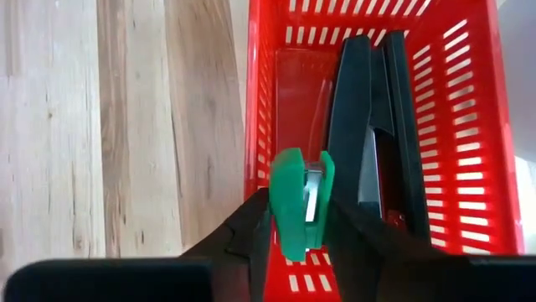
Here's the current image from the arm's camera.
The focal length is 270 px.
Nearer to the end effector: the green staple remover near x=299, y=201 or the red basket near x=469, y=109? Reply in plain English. For the red basket near x=469, y=109 versus the green staple remover near x=299, y=201, the item nearer the tool tip is the green staple remover.
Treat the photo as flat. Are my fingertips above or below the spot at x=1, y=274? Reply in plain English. The fingertips appear above the spot at x=1, y=274 in the photo.
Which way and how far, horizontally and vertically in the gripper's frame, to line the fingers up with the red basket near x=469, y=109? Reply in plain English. In the gripper's frame, pointing the fingers straight at the red basket near x=469, y=109 calls for a shift of 8.1 cm to the right and 3.0 cm up.
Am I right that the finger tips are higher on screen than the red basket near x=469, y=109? No.
